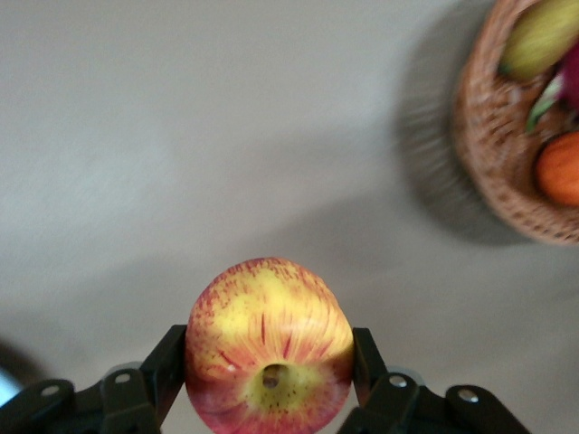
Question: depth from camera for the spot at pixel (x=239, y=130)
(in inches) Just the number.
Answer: 12.1

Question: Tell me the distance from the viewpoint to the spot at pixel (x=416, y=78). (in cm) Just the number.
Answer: 32.6

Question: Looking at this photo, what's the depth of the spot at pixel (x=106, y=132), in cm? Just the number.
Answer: 29.0

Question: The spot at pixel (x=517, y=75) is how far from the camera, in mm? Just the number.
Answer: 285

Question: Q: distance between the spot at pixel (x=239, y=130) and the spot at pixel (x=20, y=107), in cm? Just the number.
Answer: 17.3

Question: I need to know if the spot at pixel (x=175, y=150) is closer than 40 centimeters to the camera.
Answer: Yes.

